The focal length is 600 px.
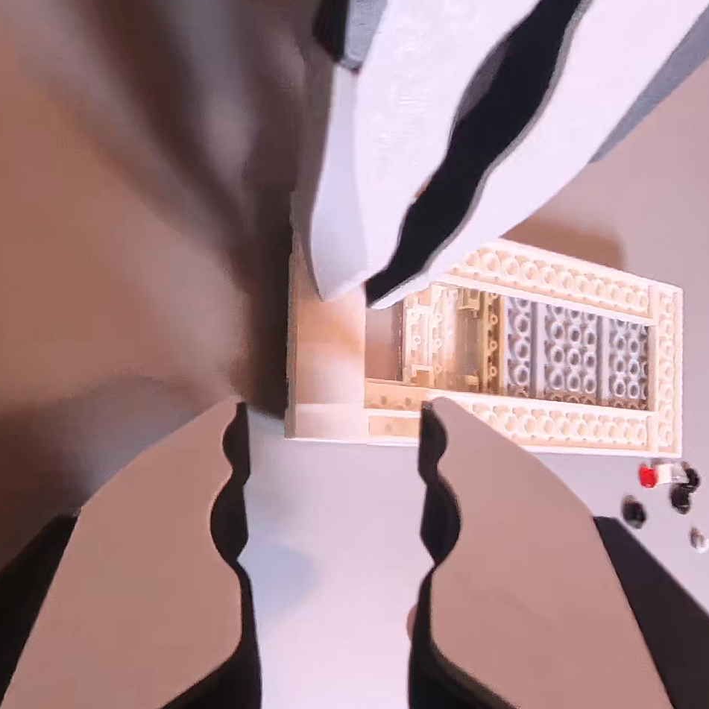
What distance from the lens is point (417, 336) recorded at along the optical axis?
0.18 meters

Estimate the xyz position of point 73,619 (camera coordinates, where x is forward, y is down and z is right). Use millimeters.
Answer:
(71, 34, -36)

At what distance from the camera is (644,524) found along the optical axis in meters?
0.24

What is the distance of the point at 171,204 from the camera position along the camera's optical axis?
0.15m

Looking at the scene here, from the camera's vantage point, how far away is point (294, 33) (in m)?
0.18

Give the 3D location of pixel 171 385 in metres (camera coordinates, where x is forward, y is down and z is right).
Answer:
(0.146, 0.009, -0.045)

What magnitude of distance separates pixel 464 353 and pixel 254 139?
86 millimetres

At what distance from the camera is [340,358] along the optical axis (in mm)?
151

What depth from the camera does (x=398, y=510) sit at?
0.580ft

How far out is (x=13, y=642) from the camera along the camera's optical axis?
6.7cm

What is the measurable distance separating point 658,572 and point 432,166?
0.08m

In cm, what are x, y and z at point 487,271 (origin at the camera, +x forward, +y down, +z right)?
(19.0, -2.3, 4.0)

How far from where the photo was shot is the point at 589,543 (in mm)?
85

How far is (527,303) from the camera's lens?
19.9cm
